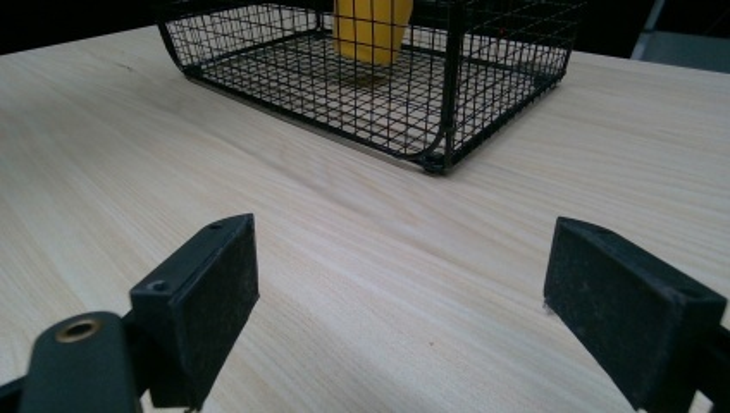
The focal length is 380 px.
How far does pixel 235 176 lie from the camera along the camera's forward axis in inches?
9.45

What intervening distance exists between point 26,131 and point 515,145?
14.93 inches

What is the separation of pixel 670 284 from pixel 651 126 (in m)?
0.283

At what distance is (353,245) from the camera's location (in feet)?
0.619

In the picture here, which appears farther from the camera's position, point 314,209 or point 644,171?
point 644,171

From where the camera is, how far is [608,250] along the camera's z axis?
7.5 centimetres

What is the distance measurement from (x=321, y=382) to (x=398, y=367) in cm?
2.9

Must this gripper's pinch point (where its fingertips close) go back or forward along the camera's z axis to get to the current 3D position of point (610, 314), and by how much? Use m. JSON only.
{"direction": "back", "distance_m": 0.039}

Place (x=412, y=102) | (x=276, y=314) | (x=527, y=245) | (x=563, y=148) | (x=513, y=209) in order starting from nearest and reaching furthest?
(x=276, y=314), (x=527, y=245), (x=513, y=209), (x=563, y=148), (x=412, y=102)

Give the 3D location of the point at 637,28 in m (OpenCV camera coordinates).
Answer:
(1.227, -0.799, 1.666)

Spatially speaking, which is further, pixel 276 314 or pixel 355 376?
pixel 276 314

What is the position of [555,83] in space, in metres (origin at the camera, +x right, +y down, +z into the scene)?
(0.171, -0.110, 0.334)

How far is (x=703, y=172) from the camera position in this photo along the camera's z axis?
0.230 metres

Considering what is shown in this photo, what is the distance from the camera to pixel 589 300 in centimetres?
7.9

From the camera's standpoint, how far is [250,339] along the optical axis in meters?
0.148

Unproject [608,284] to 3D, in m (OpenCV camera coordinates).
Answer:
(0.048, 0.016, 0.074)

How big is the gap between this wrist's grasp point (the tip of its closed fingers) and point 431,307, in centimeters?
6.1

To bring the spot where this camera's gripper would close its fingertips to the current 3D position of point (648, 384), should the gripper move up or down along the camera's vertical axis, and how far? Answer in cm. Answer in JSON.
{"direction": "down", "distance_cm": 2.5}

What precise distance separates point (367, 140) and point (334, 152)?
0.081 ft

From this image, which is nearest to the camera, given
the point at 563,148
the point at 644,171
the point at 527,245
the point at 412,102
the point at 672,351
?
the point at 672,351

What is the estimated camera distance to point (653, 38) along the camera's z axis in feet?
5.422

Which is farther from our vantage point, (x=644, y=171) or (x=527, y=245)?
(x=644, y=171)

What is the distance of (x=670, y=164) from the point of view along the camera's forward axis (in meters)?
0.239

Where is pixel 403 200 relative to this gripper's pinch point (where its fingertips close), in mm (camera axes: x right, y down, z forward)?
(14, -10, 104)

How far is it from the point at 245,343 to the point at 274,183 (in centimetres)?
11.0

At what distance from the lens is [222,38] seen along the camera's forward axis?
1.653 feet

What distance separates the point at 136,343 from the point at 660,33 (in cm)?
225.0
